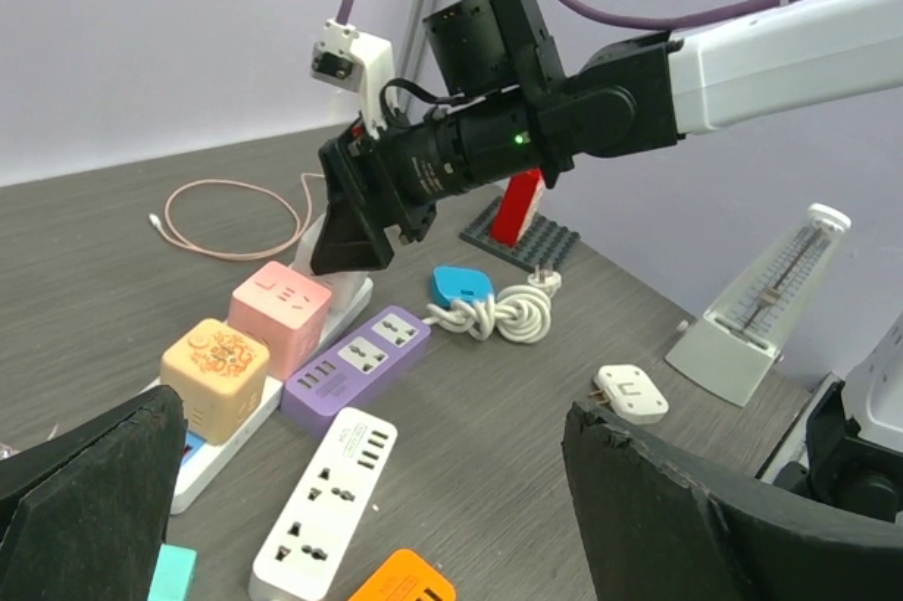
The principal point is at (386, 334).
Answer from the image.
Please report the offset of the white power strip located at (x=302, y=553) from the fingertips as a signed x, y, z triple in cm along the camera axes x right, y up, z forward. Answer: (-5.0, -11.9, 24.9)
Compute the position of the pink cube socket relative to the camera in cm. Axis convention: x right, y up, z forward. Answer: (-8.1, 2.4, 48.1)
